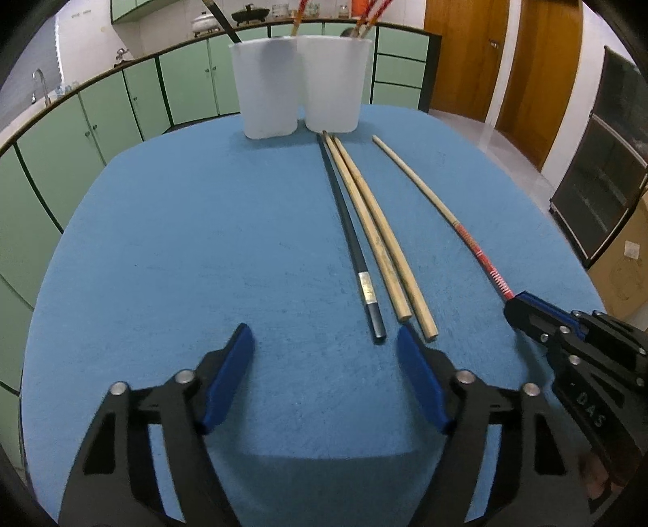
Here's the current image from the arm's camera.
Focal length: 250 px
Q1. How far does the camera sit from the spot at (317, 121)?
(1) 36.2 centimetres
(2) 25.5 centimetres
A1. 2

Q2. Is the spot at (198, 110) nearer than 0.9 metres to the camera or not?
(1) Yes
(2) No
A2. 2

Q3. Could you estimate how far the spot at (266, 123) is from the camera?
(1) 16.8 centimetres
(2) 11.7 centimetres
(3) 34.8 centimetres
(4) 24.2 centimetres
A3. 4

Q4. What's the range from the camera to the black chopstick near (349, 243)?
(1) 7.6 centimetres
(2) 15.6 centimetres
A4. 2

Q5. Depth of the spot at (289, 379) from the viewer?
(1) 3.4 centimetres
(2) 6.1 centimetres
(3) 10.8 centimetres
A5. 3

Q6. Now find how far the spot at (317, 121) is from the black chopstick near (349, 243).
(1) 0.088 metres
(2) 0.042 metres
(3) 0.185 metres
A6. 3

